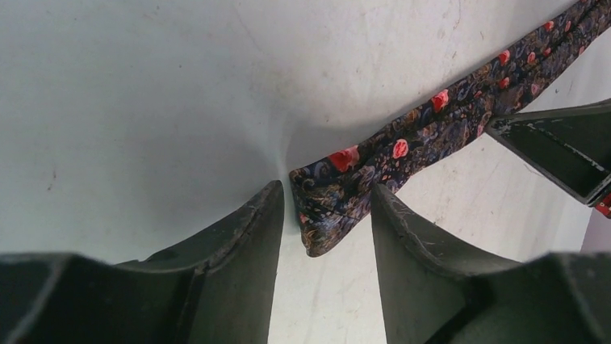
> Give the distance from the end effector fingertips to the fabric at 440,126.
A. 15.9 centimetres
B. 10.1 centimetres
B
